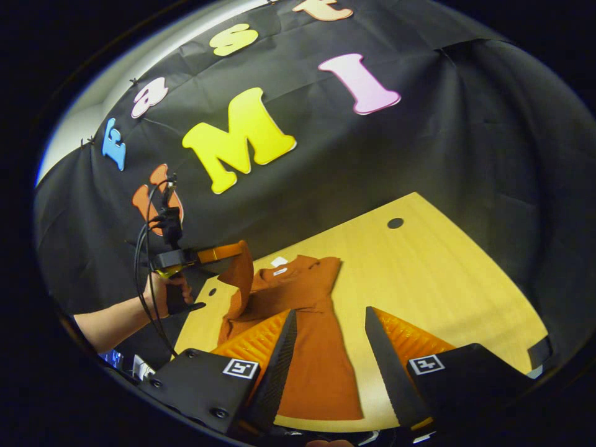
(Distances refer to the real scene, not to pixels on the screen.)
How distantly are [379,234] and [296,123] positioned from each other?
0.508 meters

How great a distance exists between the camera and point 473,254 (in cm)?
34.5

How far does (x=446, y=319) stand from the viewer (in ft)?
0.880

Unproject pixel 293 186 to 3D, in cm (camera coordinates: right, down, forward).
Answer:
(-1.9, -14.9, 70.3)

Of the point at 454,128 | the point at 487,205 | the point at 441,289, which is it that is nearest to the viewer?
the point at 441,289

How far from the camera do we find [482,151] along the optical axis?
52.3 centimetres

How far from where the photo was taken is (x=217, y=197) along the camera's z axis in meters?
0.741

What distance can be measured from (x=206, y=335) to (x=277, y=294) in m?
0.370

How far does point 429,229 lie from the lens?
1.676ft

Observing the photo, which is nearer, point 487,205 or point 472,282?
point 472,282

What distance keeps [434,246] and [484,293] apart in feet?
0.726

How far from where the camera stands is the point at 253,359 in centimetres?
8.0

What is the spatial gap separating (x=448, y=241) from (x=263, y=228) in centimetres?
66.6

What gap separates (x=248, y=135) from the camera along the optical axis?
0.618m

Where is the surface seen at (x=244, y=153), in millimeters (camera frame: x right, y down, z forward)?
(-196, -279, 650)

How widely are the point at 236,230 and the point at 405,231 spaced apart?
642mm

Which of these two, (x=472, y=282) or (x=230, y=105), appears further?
(x=230, y=105)

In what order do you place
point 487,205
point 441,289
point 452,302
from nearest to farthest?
point 452,302 → point 441,289 → point 487,205

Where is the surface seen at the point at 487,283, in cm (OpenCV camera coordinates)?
(39.5, 14.6, 26.2)

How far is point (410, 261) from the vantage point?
457mm

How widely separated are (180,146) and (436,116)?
3.246 feet

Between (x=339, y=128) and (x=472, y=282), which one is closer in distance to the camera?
(x=472, y=282)

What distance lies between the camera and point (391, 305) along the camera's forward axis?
0.380 metres
